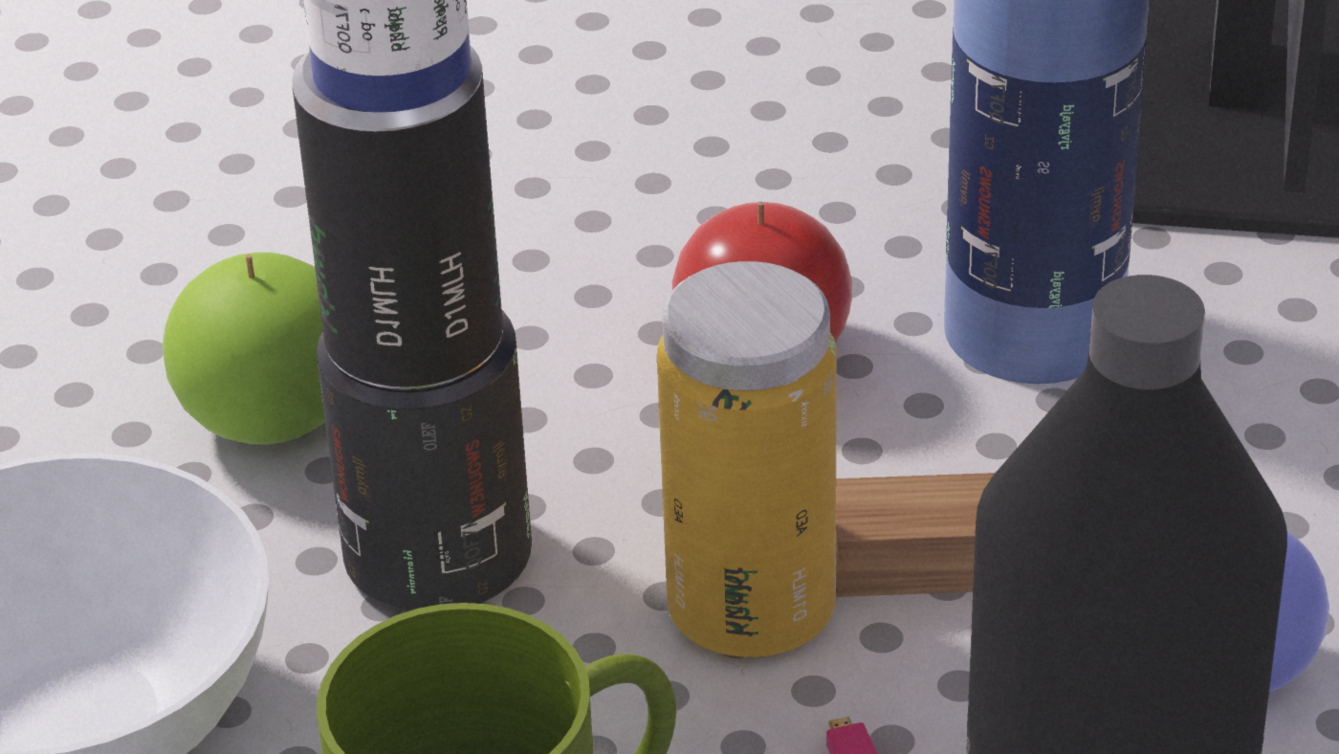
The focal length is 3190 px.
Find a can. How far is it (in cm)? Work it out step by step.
Position in the image: (402, 233)
Edge pixels: (308, 224), (492, 209)
Size in pixels = sqrt((492 - 308)**2 + (224 - 209)**2) = 185 px
Actual size ~ 6.5 cm
Distance from the camera = focal length * actual size / size in pixels = 3190 * 6.5 / 185 = 112.1 cm
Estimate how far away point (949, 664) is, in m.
1.195
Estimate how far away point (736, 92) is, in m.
1.495
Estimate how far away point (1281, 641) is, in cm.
113.7
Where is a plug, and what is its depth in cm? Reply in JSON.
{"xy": [848, 738], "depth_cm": 115.5}
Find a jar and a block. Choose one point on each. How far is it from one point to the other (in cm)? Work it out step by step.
Jar: pixel (748, 458), depth ~ 113.1 cm
Block: pixel (907, 534), depth ~ 120.9 cm
Gap across the image ~ 6.9 cm
Depth gap = 120.9 - 113.1 = 7.8 cm
Distance = sqrt(gap across the image**2 + depth gap**2) = sqrt(6.9**2 + 7.8**2) = 10.4 cm
